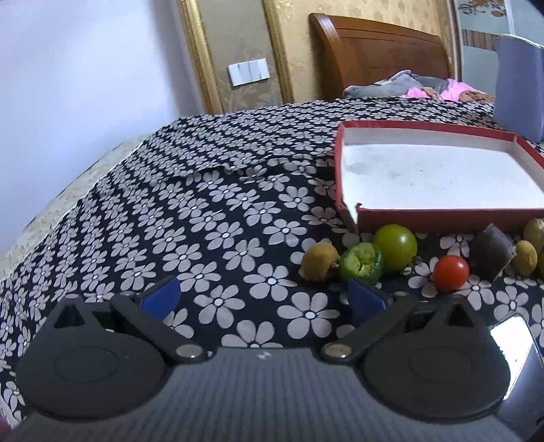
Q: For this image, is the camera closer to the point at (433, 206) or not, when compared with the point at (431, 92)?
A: Yes.
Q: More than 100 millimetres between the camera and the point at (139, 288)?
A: Yes.
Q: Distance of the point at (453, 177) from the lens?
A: 232 millimetres.
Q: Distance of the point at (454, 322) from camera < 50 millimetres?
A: No.
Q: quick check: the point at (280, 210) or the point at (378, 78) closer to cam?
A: The point at (280, 210).
